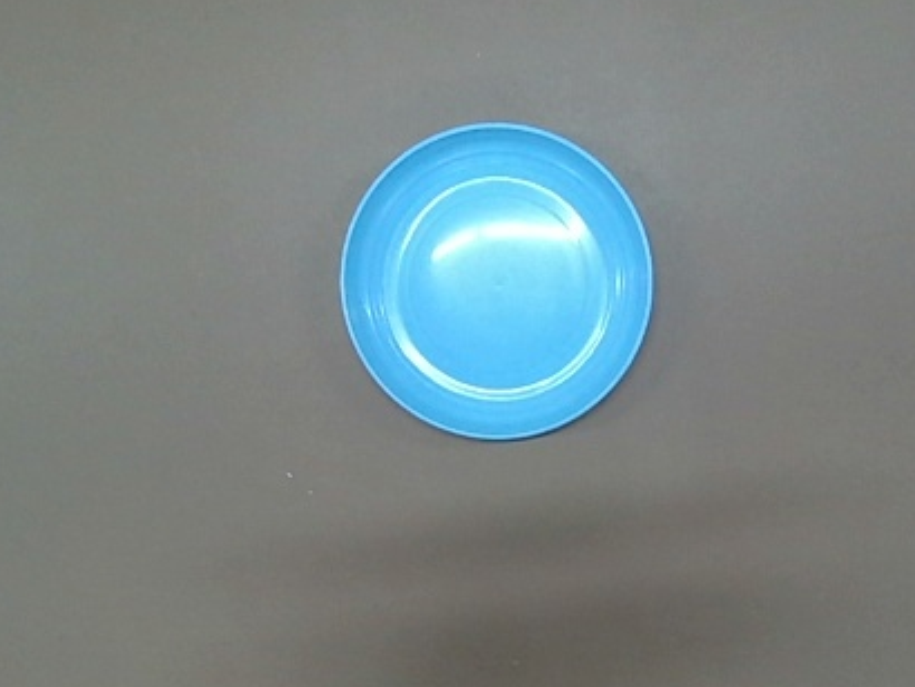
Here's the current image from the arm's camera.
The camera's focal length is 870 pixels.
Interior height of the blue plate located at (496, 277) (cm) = 1.5 centimetres
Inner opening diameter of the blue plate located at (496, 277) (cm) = 18.5 centimetres
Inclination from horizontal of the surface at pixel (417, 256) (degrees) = 5°
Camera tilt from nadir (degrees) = 6°
